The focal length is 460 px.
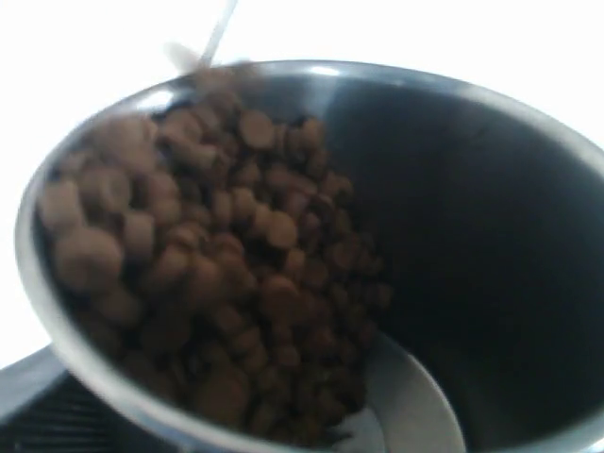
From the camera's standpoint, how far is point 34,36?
29.9 cm

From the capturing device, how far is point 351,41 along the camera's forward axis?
476 mm

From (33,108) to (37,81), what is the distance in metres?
0.018

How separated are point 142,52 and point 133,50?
13 millimetres

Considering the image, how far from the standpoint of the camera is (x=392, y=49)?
46.7 cm

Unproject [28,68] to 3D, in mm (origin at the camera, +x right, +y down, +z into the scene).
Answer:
(-176, -90, 304)

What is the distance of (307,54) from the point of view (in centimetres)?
48.3

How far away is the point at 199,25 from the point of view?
47.7cm

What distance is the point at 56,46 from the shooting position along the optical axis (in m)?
0.319

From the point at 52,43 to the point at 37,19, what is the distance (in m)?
0.022

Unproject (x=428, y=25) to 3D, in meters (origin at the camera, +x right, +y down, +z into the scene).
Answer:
(0.126, -0.180, 0.463)

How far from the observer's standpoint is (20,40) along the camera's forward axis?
0.290m

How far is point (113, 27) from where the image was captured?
14.33 inches

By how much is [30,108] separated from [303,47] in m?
0.269

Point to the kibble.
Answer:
(217, 283)
